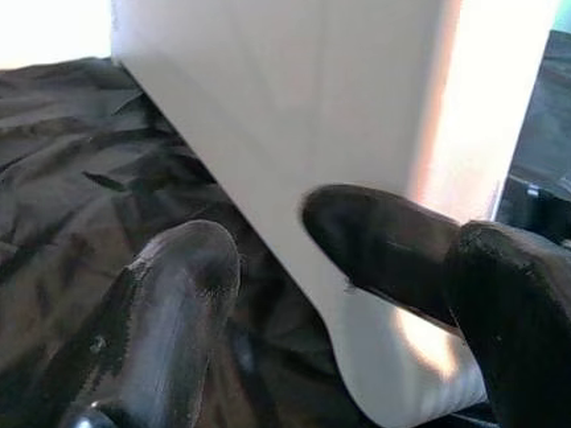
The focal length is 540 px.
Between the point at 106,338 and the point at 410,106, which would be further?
the point at 410,106

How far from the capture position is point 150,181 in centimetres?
36.4

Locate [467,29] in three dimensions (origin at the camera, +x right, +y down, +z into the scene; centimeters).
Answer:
(4.4, -4.5, 13.0)

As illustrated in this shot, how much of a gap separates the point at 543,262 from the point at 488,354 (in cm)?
1.9

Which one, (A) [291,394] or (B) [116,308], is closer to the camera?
(B) [116,308]

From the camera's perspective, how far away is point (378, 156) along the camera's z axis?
0.166 m

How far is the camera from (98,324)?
0.068 m

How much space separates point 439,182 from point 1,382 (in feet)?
0.620

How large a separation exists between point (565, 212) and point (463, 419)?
0.290 ft

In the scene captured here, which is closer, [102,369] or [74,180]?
[102,369]

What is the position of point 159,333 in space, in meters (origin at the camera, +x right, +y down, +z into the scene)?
(-0.015, 0.015, 0.066)

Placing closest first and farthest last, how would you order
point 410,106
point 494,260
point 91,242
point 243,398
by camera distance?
point 494,260 < point 410,106 < point 243,398 < point 91,242

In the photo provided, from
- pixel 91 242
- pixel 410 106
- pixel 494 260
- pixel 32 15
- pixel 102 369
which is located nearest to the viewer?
pixel 102 369

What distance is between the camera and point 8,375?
8.72 inches

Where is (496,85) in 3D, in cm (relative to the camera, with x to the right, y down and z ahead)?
(5.6, -3.4, 14.1)

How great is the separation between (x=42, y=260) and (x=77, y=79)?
0.280m

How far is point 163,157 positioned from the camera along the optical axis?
1.292 ft

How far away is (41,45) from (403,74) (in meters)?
0.497

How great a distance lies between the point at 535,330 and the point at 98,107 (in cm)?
45.7

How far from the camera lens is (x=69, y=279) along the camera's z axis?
27.6 centimetres

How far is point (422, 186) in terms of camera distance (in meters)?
0.155

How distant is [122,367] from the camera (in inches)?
2.39

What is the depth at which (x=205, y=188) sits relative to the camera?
0.359 m
